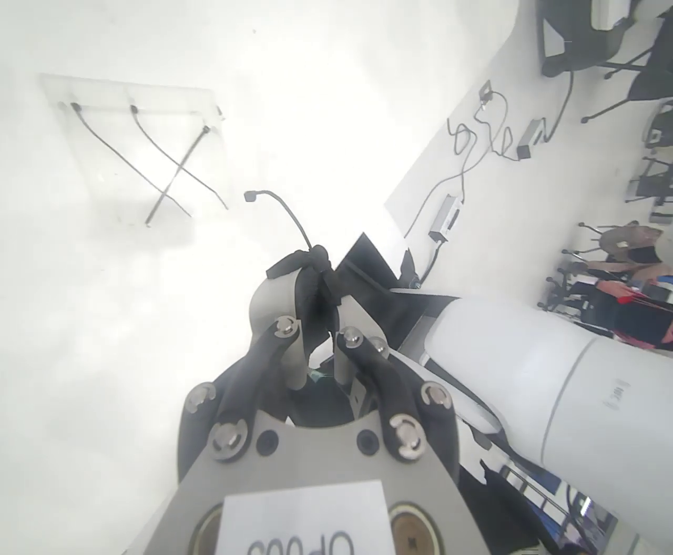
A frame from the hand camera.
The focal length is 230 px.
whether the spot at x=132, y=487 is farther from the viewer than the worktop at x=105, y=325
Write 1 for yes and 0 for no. 1
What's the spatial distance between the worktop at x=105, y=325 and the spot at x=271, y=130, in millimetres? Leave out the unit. 242
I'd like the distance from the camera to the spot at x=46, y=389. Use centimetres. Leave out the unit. 20.0
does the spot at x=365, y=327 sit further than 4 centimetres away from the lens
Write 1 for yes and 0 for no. 1
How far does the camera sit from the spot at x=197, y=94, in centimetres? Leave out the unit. 20.3
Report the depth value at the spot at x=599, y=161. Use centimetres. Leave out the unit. 281.9
